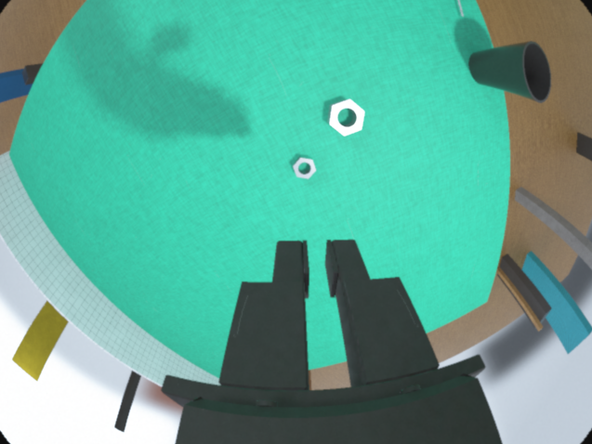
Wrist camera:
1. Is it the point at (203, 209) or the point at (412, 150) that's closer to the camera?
The point at (412, 150)
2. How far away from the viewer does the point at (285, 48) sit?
20.8cm
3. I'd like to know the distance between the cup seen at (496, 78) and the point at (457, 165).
15.5cm
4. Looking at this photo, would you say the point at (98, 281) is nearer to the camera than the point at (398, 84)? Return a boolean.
False
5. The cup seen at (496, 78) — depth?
15.9cm
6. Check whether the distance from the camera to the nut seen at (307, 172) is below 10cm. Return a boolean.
False
